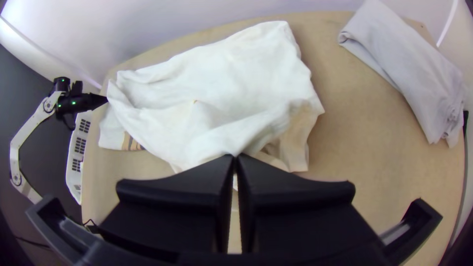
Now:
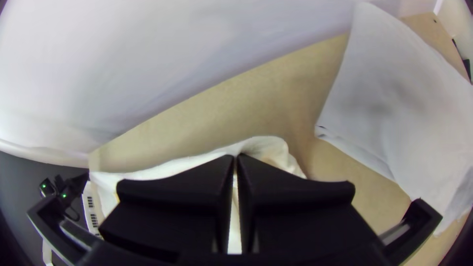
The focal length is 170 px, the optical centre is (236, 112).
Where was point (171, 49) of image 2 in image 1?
out of view
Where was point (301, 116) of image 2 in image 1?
[332, 35]
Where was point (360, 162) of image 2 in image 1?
[366, 63]
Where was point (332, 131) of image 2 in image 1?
[350, 33]
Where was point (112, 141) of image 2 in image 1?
[158, 47]
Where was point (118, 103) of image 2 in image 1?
[180, 19]
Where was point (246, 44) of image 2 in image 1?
[300, 8]
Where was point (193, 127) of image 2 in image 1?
hidden
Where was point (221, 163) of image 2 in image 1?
on the gripper
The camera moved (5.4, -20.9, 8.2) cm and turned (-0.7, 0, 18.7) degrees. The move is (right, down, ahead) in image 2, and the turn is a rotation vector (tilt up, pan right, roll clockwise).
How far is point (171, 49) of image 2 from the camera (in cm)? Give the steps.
In image 1: out of view, so can't triangulate
Depth ≈ 26.5 cm
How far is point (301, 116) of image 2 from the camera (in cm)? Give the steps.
In image 1: (332, 35)
Lens distortion: too large to triangulate
Depth ≈ 18.2 cm
